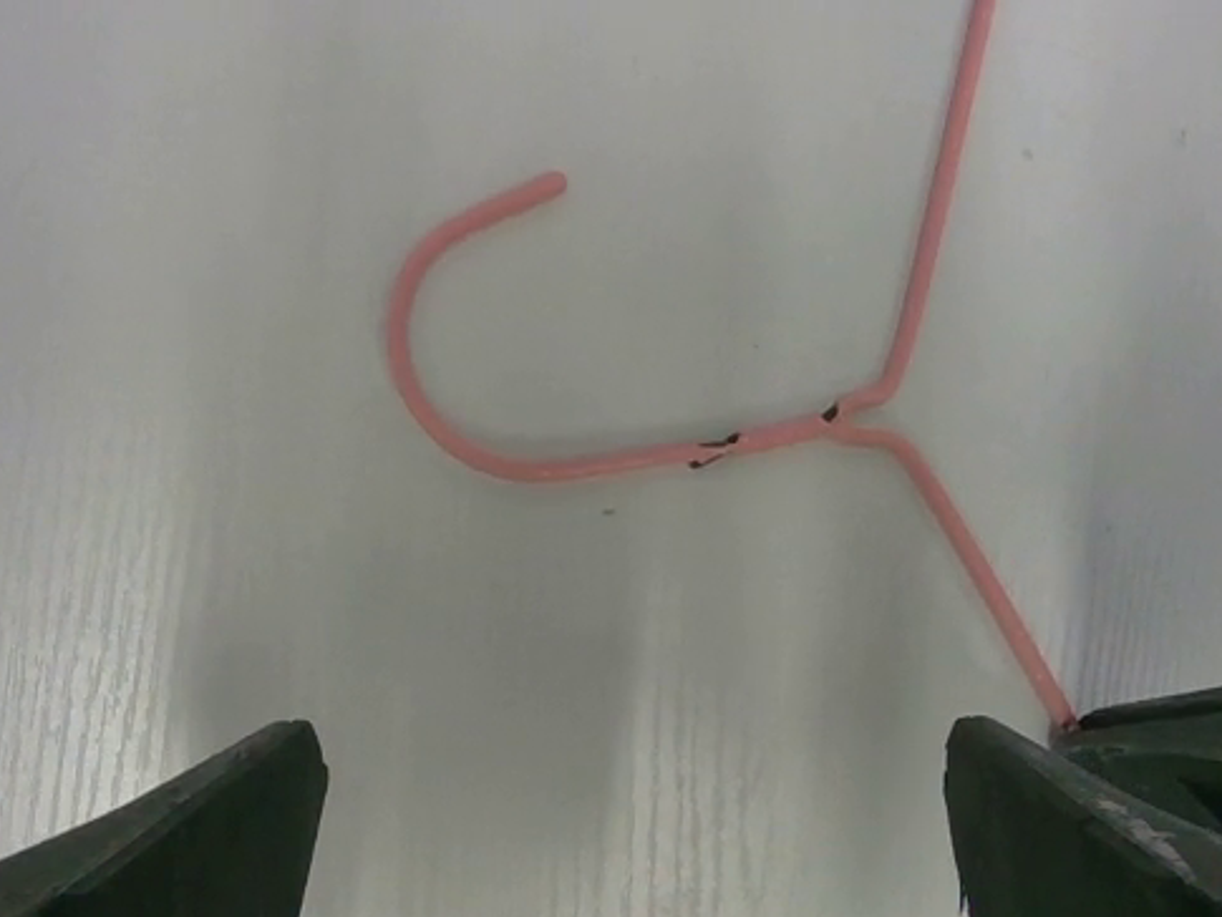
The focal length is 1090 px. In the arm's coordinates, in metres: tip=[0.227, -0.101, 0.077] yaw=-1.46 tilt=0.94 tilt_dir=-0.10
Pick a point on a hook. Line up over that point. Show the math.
Hook: pixel (399, 331)
Going straight down, the gripper lands at: (541, 714)
Error right in the picture ≈ -0.028 m
Error up in the picture ≈ 0.074 m
Picture right, in the arm's axes = (cos(yaw), sin(yaw)) = (cos(-1.46), sin(-1.46)) = (0.111, -0.994)
Picture up, in the arm's axes = (-sin(yaw), cos(yaw)) = (0.994, 0.111)
Move = error right * picture right + error up * picture up = -0.028 * (0.111, -0.994) + 0.074 * (0.994, 0.111) = (0.070, 0.036) m
New position = tip + move = (0.227, -0.101) + (0.070, 0.036) = (0.297, -0.065) m
Distance to move = sqrt(0.070^2 + 0.036^2) = 0.079 m
Lined up before moving (within 0.02 m)? 0.079 >= 0.02, so no
